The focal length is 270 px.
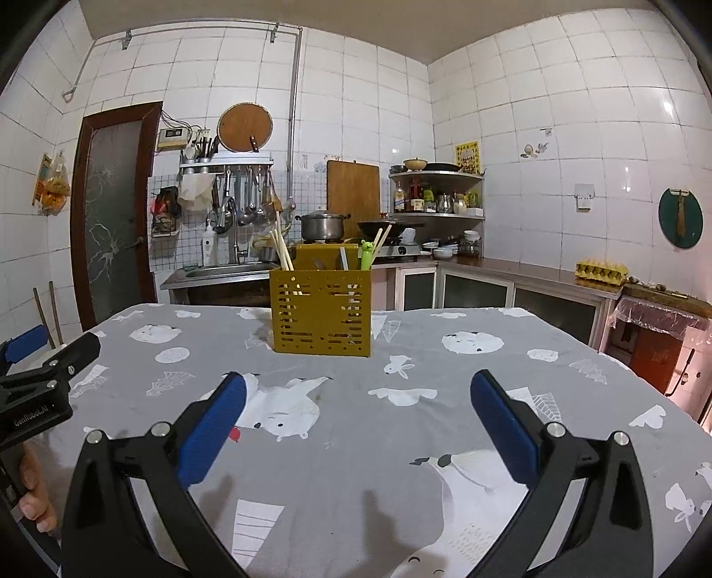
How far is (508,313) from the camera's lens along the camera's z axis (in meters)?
0.571

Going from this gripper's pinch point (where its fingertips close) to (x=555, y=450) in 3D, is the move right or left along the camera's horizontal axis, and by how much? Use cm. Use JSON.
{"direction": "right", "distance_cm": 5.3}

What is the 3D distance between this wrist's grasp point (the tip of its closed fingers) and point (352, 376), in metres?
0.230

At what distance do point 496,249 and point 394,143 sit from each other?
46.35 inches

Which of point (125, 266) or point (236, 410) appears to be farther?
point (125, 266)

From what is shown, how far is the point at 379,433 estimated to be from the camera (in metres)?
0.236

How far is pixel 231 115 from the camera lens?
4.481ft

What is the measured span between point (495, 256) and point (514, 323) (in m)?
1.579

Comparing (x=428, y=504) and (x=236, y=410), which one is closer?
(x=236, y=410)

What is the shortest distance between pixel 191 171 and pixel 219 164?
0.178 metres

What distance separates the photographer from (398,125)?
2.007 meters

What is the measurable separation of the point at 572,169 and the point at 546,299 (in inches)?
37.11

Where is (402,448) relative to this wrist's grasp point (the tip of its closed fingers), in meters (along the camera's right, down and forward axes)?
(0.039, 0.103, 0.085)

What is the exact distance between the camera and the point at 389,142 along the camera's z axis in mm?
1995

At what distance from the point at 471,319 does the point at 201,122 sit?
6.051ft

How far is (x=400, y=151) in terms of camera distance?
2.062m

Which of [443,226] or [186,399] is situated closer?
[186,399]

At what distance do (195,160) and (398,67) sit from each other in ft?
6.458

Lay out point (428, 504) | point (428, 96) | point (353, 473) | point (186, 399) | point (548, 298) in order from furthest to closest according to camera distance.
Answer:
point (428, 96) > point (548, 298) > point (186, 399) > point (353, 473) > point (428, 504)

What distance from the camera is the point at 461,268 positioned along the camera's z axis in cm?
151.1

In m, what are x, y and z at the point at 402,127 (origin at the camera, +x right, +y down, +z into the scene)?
(0.389, -1.408, 2.031)

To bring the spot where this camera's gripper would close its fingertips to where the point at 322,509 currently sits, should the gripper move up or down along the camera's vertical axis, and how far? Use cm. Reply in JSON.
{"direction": "down", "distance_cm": 11.9}

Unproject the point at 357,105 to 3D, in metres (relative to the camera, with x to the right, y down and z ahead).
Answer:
(0.000, -1.462, 1.788)

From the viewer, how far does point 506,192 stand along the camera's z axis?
1.705 metres

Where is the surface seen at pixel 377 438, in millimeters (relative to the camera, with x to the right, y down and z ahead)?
(19, 136, 229)

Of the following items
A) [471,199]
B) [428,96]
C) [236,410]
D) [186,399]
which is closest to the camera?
[236,410]

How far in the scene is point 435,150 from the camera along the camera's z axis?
7.318 ft
